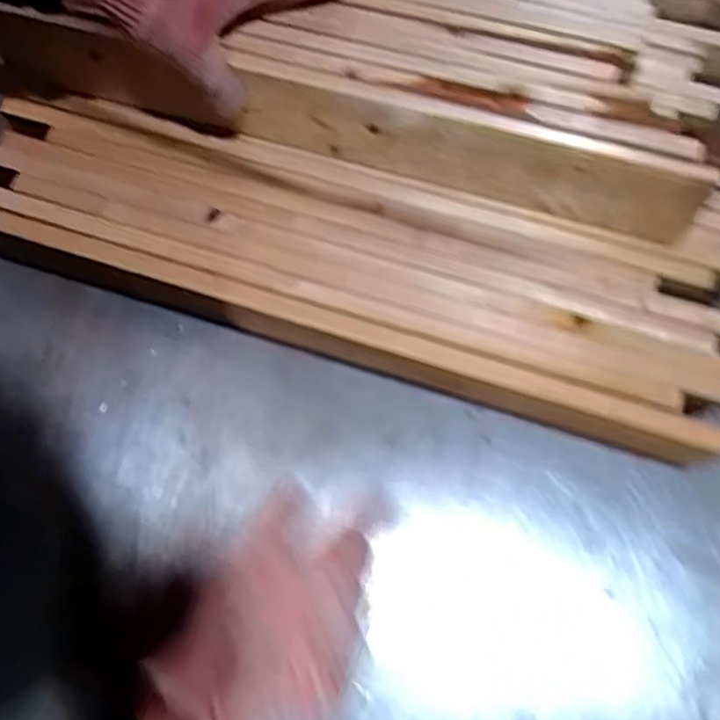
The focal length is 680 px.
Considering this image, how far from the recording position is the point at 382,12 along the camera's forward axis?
46.2cm

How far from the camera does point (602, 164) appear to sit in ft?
1.409

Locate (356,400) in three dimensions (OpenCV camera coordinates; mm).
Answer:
(-3, 29, 493)

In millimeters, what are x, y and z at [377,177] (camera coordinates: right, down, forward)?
(12, -130, 483)

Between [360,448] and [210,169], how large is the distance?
227 mm

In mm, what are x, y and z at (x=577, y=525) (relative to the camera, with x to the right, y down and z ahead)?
(142, 108, 462)

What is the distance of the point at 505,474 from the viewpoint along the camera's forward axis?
1.552 ft

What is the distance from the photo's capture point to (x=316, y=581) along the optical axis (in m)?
0.360

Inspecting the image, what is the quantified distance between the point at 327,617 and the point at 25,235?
324mm

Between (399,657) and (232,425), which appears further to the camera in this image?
(232,425)

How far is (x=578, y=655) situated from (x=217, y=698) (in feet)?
0.772

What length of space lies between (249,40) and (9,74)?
113.5 centimetres

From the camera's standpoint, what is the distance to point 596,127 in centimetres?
42.5

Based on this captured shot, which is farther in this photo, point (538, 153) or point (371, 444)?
point (371, 444)

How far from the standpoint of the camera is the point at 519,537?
18.07 inches

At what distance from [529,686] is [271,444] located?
0.725 feet

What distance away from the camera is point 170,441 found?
47.2 cm

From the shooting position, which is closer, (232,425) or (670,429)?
(670,429)

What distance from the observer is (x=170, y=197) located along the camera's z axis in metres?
0.476

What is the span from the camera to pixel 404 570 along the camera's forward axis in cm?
45.6

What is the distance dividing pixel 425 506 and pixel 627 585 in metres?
0.134
